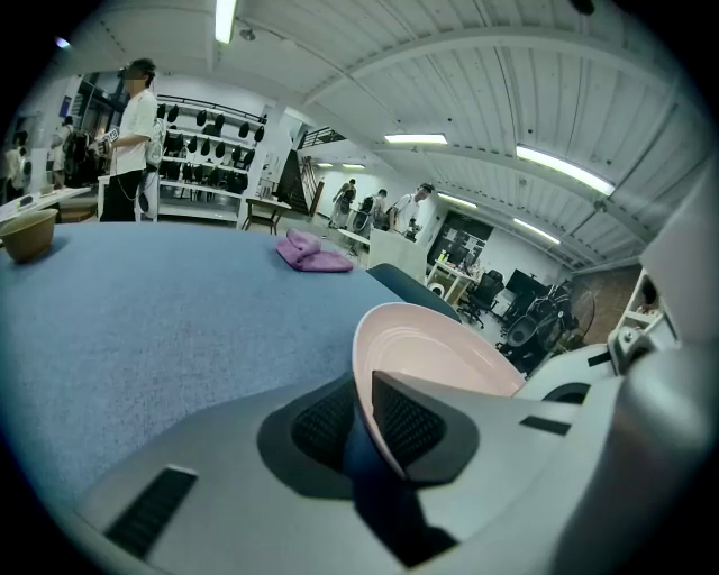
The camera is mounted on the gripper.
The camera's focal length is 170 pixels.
Estimate the distance from the camera to the point at [243, 226]. Report lengths in m. Format: JSON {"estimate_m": 2.41}
Is the point at [270, 253] more in the foreground than the point at [328, 136]? Format: JSON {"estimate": true}
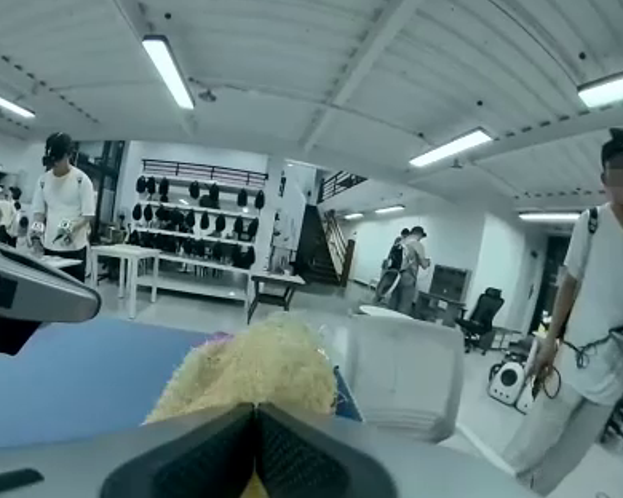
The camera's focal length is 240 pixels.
Estimate the distance from the camera to the point at [83, 412]. Report lengths in m. Format: JSON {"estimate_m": 0.18}
Is the point at [280, 463] more in the foreground than the point at [363, 150]? Format: JSON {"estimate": true}
